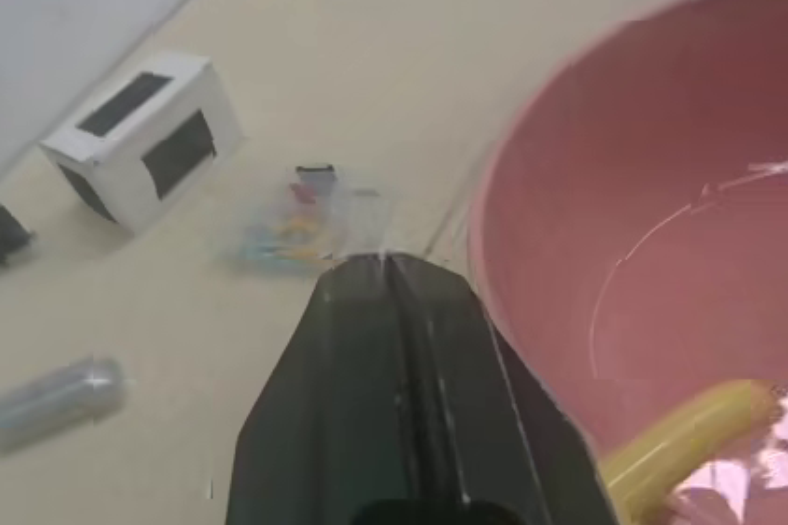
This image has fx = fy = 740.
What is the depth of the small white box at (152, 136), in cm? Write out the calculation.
Actual span ≈ 9.2 cm
Opposite edges: (105, 85), (193, 182)
Span in the image = √((193 − 105)² + (182 − 85)²) = 131 px
Distance from the camera = focal length × actual span ÷ span in the image = 740 × 9.2 ÷ 131 = 52.0 cm
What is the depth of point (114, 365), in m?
0.404
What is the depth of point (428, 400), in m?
0.067
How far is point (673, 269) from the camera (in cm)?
18.9
